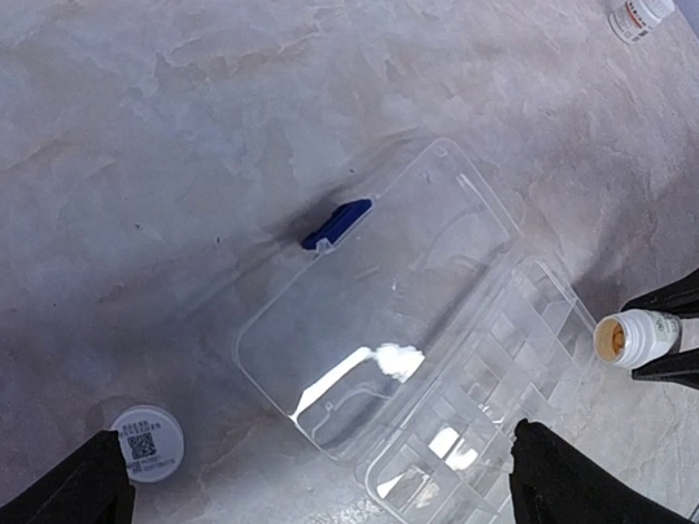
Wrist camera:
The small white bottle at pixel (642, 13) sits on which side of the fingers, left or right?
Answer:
right
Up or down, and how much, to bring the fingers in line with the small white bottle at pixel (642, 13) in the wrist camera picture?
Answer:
up: 0.126 meters
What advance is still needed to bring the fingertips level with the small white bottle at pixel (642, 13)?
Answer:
0.271 meters
